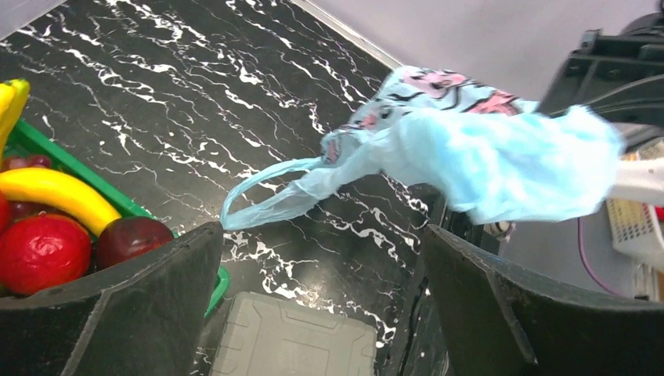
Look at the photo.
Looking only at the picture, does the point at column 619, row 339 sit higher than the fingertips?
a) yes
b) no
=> b)
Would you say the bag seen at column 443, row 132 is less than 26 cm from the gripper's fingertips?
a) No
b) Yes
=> b)
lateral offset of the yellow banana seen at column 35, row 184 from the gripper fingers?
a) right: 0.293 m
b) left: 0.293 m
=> b)
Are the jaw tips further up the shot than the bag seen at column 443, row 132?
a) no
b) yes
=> a)
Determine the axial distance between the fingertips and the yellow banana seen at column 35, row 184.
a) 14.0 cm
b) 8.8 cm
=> a)
